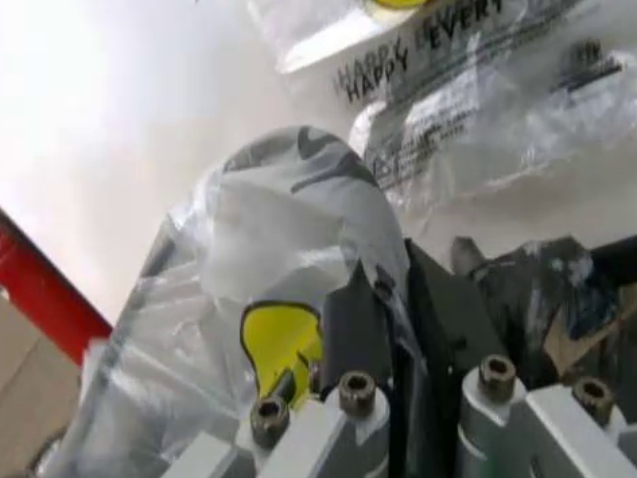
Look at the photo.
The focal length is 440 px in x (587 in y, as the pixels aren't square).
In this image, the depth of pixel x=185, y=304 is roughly 19 centimeters.
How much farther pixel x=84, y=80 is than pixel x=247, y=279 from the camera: 42 centimeters.
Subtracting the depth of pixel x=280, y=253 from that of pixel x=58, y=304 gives 73 centimeters.
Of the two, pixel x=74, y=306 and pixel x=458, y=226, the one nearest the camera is pixel x=458, y=226.
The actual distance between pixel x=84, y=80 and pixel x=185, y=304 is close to 49 centimeters.
